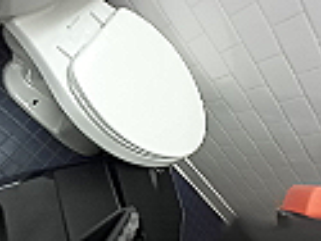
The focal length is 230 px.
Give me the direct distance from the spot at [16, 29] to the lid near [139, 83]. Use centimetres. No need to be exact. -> 30 centimetres.
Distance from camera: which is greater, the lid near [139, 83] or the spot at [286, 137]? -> The spot at [286, 137].
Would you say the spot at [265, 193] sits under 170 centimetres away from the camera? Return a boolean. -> True
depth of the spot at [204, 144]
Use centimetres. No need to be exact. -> 107 centimetres.
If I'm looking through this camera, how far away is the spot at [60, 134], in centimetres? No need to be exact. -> 92 centimetres.
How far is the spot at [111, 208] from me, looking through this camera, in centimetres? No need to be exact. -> 75 centimetres.
